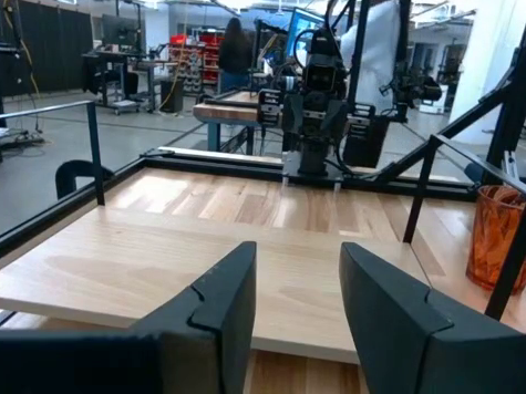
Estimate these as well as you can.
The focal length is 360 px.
Project the fingertip-to-amber cup vector onto the approach axis: how long is it?
approximately 31.4 cm
what sideways move puts the gripper in line with the amber cup?
27.2 cm to the right
